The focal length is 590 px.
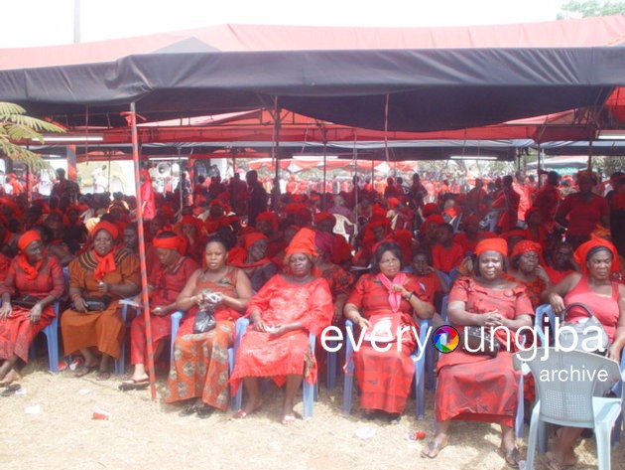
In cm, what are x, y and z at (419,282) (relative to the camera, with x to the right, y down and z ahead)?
(82, 37, 456)

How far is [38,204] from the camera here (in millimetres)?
9328

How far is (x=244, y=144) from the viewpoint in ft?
43.4

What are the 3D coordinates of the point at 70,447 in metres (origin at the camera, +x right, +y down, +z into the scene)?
(-1.58, 1.38, 3.85)

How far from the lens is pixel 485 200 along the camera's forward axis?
12.8 metres

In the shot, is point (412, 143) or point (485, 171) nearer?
point (412, 143)

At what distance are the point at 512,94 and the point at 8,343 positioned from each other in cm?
498

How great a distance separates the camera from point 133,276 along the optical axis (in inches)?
208

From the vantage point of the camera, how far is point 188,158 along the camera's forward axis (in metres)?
16.4

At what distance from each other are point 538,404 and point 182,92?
12.7 ft

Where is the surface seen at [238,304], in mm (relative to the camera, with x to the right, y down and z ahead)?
(-582, 547, 4648)

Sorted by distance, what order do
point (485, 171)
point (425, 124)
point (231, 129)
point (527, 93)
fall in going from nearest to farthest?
point (527, 93)
point (425, 124)
point (231, 129)
point (485, 171)

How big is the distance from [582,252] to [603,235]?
1.34m

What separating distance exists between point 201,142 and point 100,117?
4.05 meters

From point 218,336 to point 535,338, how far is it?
223 centimetres

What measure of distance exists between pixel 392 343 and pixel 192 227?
321 centimetres

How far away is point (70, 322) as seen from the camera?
200 inches

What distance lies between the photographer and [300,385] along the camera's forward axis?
14.7 feet

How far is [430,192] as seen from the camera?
24.7m

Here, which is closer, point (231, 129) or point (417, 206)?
point (231, 129)

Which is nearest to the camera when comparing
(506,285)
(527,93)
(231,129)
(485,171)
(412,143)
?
(506,285)

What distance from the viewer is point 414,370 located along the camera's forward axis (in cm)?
414

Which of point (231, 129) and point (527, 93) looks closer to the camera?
point (527, 93)
